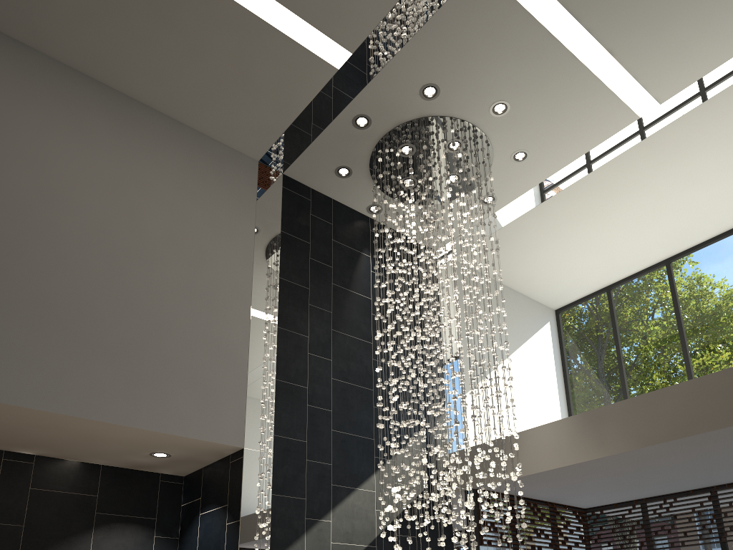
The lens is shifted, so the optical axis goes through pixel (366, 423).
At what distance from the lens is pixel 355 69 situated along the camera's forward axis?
17.9ft

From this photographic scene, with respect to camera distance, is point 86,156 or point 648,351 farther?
point 648,351

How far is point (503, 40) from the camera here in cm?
520

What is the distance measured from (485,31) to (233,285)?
10.1 feet

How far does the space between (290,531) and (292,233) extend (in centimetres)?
313

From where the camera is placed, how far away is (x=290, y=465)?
5.75 m

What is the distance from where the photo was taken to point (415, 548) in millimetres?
6465

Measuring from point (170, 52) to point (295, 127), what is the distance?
1.29 m

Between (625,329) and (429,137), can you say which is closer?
(429,137)

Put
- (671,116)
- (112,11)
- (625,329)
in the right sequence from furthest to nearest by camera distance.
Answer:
(625,329), (671,116), (112,11)

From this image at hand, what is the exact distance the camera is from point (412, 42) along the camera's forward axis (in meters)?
5.21

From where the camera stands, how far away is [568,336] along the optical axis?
30.7ft

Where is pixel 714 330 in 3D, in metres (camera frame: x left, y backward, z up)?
(-4.32, -7.67, 1.15)

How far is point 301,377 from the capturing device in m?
6.10

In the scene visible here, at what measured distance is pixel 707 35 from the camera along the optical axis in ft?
17.0

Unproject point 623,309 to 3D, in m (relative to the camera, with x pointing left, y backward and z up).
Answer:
(-3.62, -8.72, 1.61)

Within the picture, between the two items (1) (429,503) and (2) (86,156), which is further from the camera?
(1) (429,503)

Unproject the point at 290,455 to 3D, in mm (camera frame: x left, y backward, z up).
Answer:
(713, -5772, -304)

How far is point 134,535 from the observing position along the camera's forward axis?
596 centimetres

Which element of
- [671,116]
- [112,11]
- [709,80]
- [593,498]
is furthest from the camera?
[593,498]

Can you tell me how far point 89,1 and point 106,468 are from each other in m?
3.91

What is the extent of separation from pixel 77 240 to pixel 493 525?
515cm

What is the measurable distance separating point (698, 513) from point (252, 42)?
6834 millimetres
